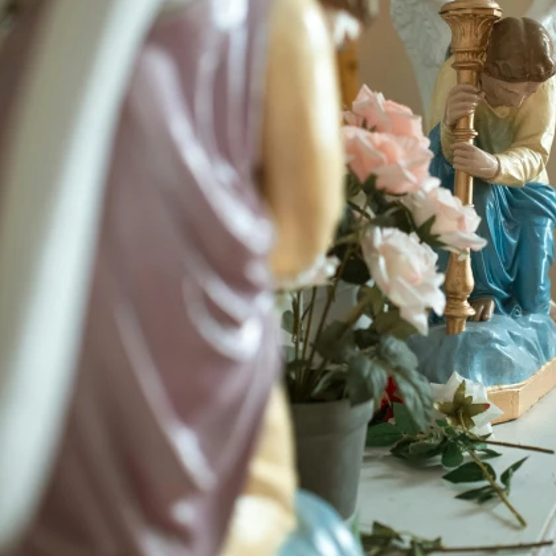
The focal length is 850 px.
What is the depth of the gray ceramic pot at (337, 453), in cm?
67.6
